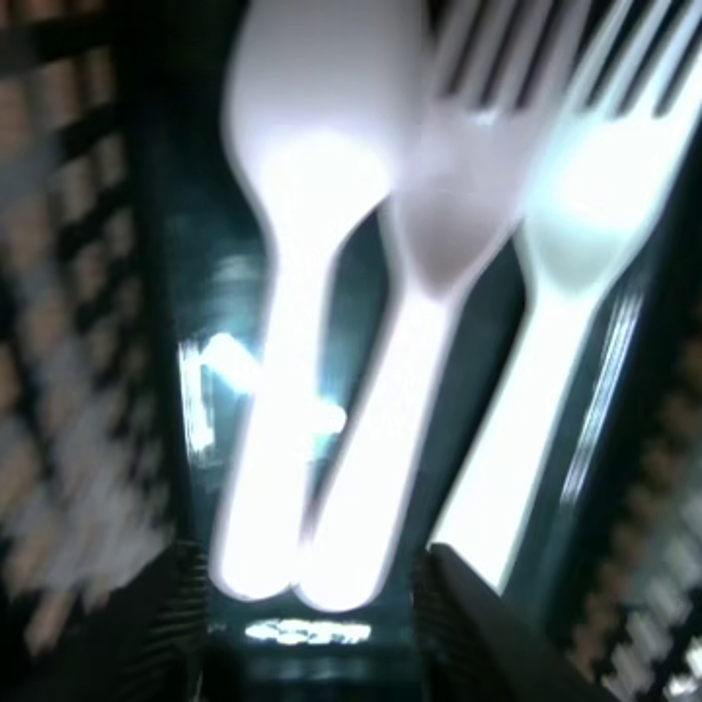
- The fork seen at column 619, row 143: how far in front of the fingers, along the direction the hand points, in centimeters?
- 4.5 cm.
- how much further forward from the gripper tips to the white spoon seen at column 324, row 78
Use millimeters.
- 42 mm.
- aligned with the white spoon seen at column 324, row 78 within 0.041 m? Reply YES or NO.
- NO.
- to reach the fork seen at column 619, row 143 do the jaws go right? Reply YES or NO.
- YES.
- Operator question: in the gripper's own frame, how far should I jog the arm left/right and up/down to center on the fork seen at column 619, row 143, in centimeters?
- 5.7 cm right, 5.7 cm up.
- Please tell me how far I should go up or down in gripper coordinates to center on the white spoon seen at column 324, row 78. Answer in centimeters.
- 6.7 cm up.
